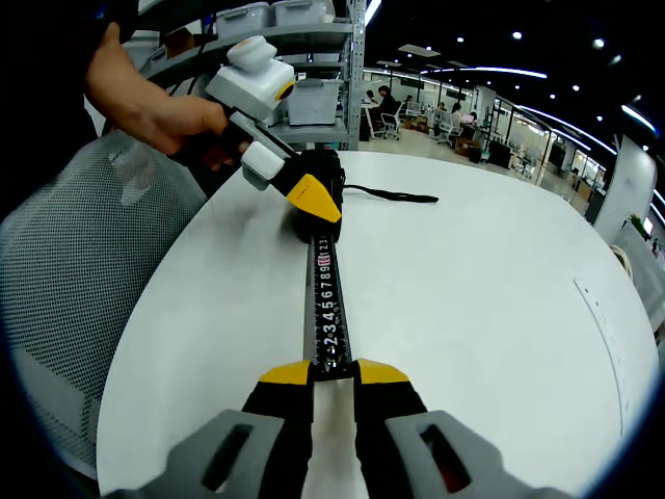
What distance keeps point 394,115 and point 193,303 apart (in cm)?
453.6

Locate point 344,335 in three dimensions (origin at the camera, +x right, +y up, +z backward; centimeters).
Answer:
(0.5, -4.8, -13.0)

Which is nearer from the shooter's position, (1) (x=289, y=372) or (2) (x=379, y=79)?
(1) (x=289, y=372)

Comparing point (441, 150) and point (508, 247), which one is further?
point (441, 150)

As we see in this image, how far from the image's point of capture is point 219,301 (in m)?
0.167

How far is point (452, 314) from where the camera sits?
0.165 meters

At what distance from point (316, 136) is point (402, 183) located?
667 millimetres

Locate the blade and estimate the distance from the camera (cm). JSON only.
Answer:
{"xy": [324, 296], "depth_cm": 15.6}

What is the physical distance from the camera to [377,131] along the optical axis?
12.456 feet

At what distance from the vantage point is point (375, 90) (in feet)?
13.197

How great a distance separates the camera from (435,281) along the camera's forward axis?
19.3 centimetres

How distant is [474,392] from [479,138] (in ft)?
17.490

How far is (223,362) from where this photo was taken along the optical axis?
0.128 m

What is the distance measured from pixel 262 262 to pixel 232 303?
0.053m

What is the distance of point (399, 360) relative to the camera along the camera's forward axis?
0.448ft

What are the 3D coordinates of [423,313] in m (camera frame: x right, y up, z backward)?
(0.071, -0.046, -0.166)

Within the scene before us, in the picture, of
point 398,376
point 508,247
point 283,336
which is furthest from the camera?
point 508,247

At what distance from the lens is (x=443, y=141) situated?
4.276m
